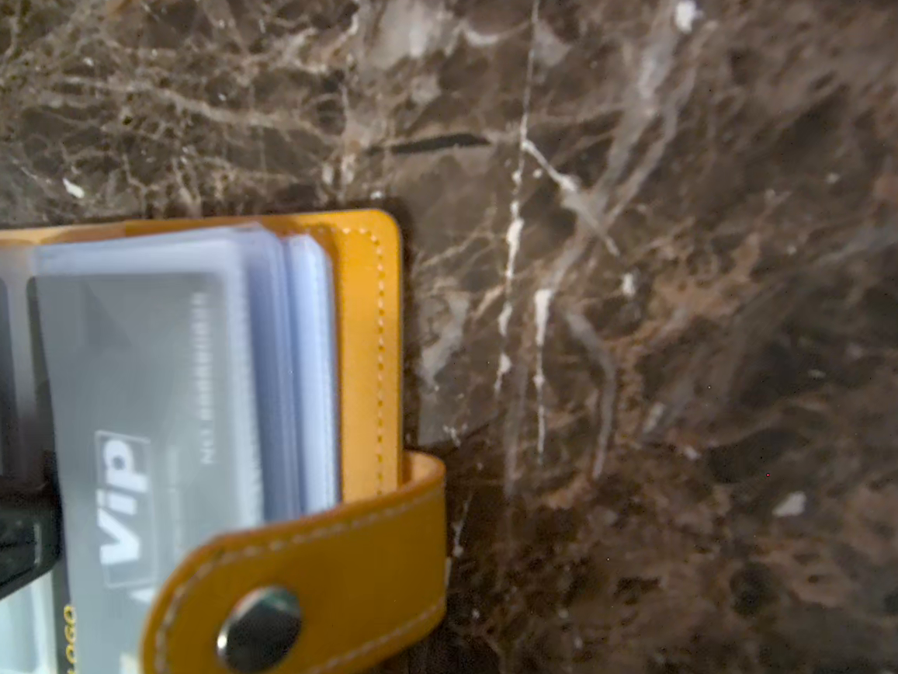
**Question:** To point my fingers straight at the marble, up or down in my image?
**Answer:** Up.

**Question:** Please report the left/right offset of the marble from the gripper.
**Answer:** 0.050 meters right.

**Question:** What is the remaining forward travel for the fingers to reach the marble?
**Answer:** 0.019 meters.

